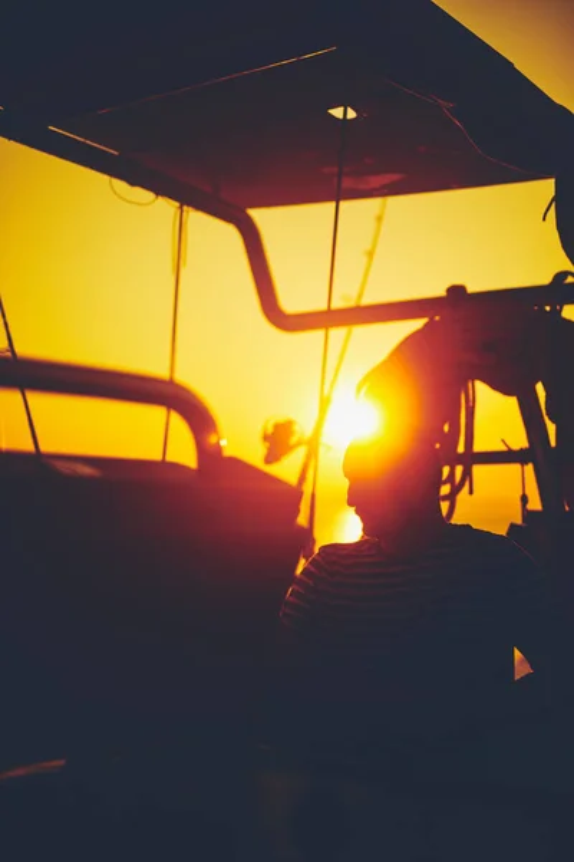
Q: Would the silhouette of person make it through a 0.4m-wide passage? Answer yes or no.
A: no
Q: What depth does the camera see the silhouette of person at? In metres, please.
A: 2.85m
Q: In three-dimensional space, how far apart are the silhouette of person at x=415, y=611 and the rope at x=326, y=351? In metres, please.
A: 1.77m
